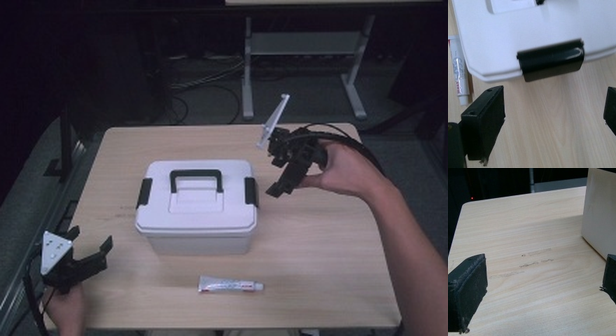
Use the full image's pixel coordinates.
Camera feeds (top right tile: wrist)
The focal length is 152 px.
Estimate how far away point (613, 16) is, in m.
0.162
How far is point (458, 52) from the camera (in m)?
0.284
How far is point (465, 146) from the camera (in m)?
0.071
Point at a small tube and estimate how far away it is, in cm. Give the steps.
Position in the image: (458, 70)
Opposite edges: (454, 36), (465, 104)
Size in the image = √((465 - 454)² + (104 - 36)²) = 69 px
Physical size ≈ 13.3 cm
Depth = focal length × physical size / size in the image = 152 × 13.3 / 69 = 29.3 cm
